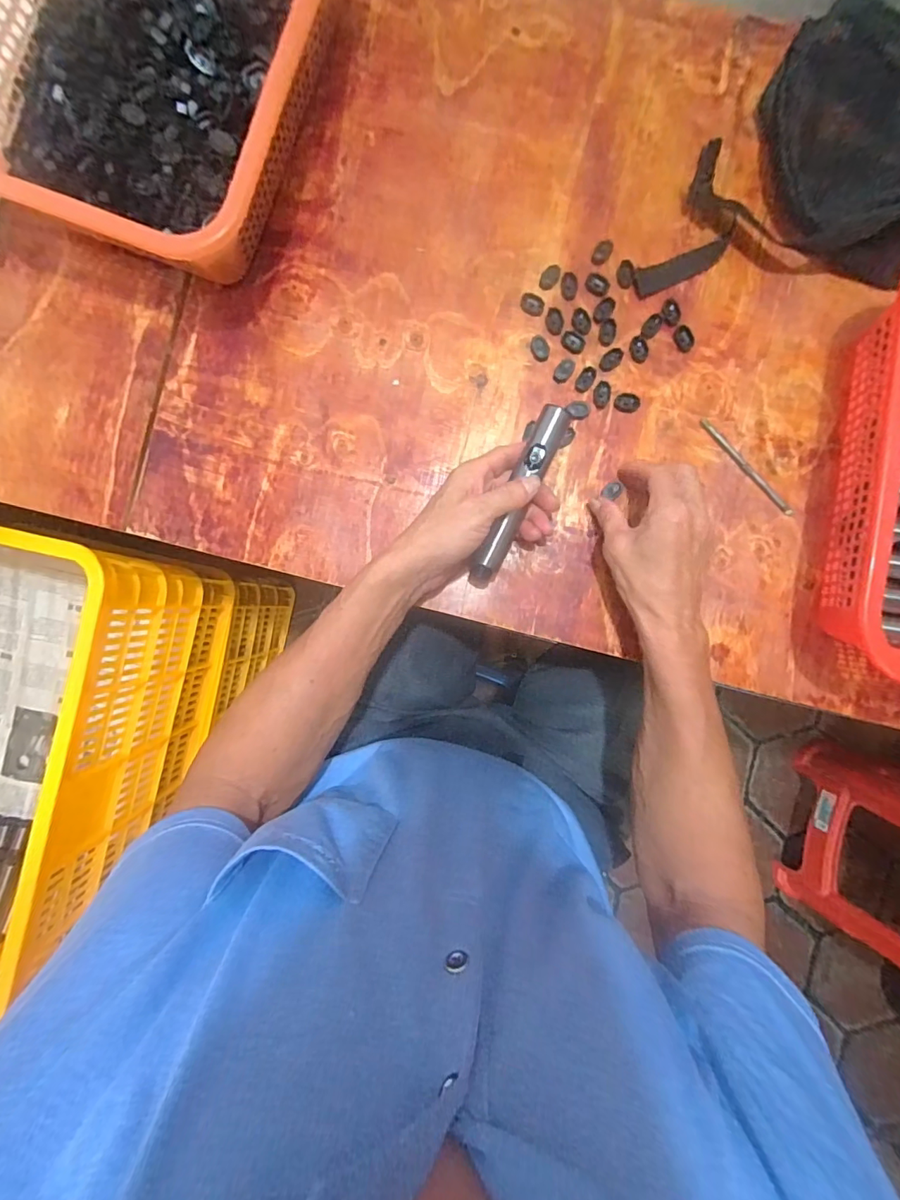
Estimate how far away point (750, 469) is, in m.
0.43
